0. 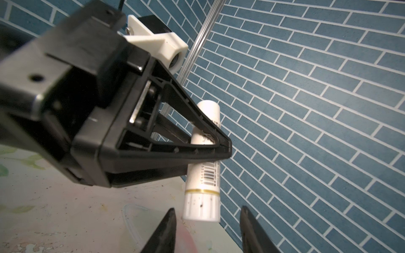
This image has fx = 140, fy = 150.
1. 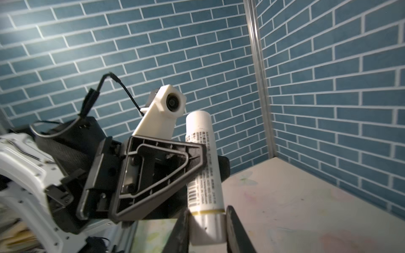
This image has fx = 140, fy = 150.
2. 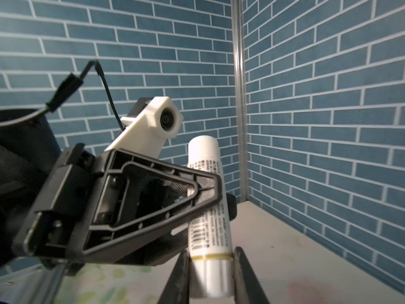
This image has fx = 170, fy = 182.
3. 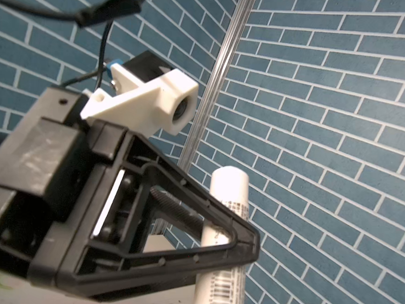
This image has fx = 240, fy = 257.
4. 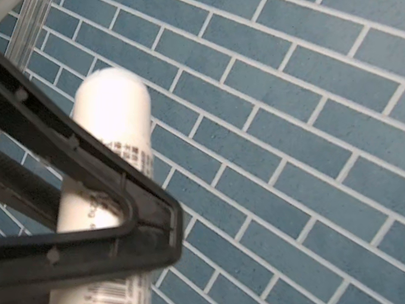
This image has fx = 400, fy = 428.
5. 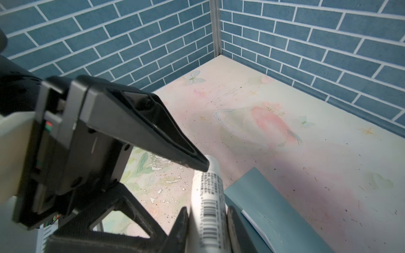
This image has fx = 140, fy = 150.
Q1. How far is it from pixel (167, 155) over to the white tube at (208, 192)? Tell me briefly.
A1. It comes to 36 mm.

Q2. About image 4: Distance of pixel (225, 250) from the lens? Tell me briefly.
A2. Maybe 573 mm.

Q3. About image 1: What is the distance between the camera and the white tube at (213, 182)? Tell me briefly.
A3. It's 98 mm away.

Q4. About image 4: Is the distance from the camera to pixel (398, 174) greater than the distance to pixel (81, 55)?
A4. nope

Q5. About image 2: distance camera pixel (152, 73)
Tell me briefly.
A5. Pixel (152, 73) sits about 621 mm away.

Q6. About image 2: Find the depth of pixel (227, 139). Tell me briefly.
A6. 786 mm from the camera.

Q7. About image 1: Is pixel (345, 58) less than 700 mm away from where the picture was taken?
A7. yep

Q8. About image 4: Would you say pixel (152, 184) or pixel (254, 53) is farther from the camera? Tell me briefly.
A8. Pixel (254, 53) is further away.

